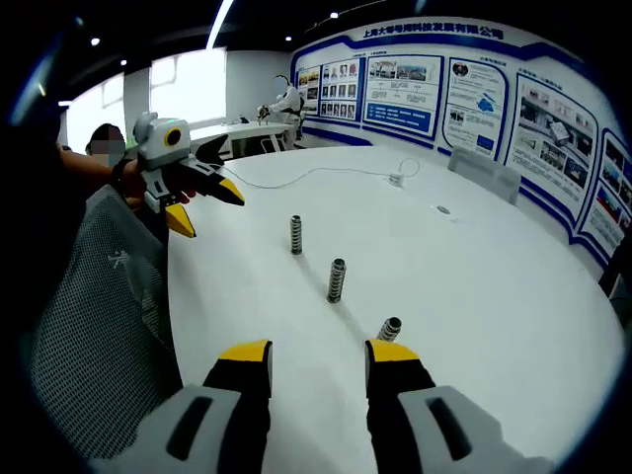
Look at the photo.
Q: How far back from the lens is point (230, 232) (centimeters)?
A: about 34 cm
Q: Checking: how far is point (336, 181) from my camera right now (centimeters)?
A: about 56 cm
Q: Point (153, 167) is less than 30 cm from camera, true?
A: yes
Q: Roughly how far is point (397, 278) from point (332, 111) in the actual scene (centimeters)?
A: about 359 cm
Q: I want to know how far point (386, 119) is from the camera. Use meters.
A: about 2.24 m
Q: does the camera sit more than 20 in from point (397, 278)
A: no
